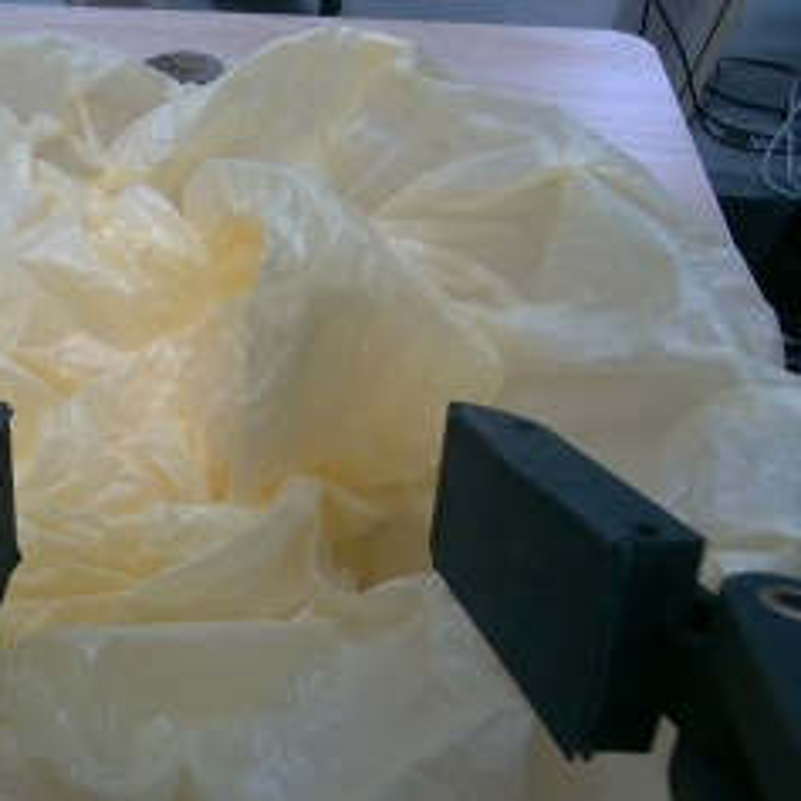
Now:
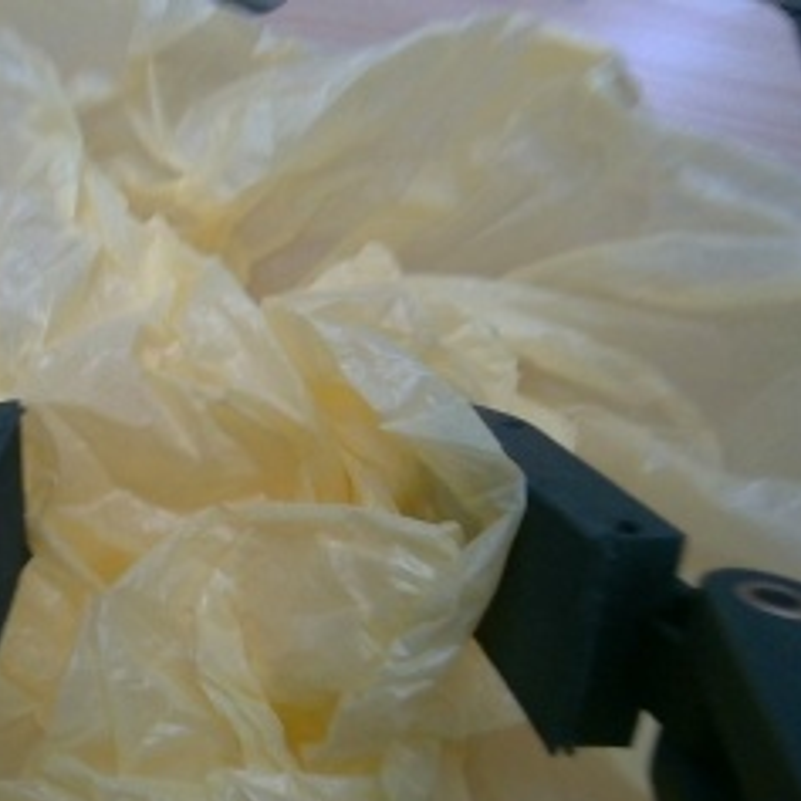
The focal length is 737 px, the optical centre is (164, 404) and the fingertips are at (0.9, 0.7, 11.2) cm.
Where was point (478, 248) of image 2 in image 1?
[355, 207]
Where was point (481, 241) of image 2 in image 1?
[351, 197]
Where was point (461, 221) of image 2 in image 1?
[333, 186]
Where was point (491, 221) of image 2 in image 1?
[355, 182]
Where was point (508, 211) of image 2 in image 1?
[372, 174]
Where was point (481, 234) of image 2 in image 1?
[350, 192]
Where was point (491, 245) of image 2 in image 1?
[358, 197]
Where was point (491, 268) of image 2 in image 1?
[362, 211]
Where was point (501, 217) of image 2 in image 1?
[368, 180]
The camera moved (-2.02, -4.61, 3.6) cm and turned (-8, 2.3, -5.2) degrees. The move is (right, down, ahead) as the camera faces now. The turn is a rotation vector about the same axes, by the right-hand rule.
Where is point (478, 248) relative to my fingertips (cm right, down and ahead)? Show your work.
In image 1: (355, 207)
Lens distortion: small
Corrected for the turn = (355, 207) rotated by (8, -2.3, 5.2) degrees = (354, 112)
Parallax in y = 112 - 248 = -136 px
Pixels from centre = 112 - 404 = -292 px
Depth = (focal length * move down - pixels from centre * move ahead) / parallax = (737 * (-4.61) - (-292) * 3.6) / (-136) = (-3397.57 - (-1051.2)) / (-136) = -2346.37 / (-136) = 17.3 cm
Right of the camera = (x - centre x) * depth / focal length = (478 - 164) * 17.3 / 737 = 7.4 cm
Down from the camera = (y - centre y) * depth / focal length = (248 - 404) * 17.3 / 737 = -3.7 cm
From the fingertips = (right, down, depth) - fingertips = (7.4, -3.7, 17.3) - (0.9, 0.7, 11.2) = (6.5, -4.4, 6.1) cm
Between the fingers? no
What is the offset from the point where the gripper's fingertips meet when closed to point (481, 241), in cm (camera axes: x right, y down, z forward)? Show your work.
In image 1: (351, 197)
Lens distortion: small
Corrected for the turn = (351, 197) rotated by (8, -2.3, 5.2) degrees = (352, 101)
Parallax in y = 101 - 241 = -140 px
Pixels from centre = 101 - 404 = -303 px
Depth = (focal length * move down - pixels from centre * move ahead) / parallax = (737 * (-4.61) - (-303) * 3.6) / (-140) = (-3397.57 - (-1090.8)) / (-140) = -2306.77 / (-140) = 16.5 cm
Right of the camera = (x - centre x) * depth / focal length = (481 - 164) * 16.5 / 737 = 7.1 cm
Down from the camera = (y - centre y) * depth / focal length = (241 - 404) * 16.5 / 737 = -3.6 cm
From the fingertips = (right, down, depth) - fingertips = (7.1, -3.6, 16.5) - (0.9, 0.7, 11.2) = (6.2, -4.3, 5.3) cm
Between the fingers? no
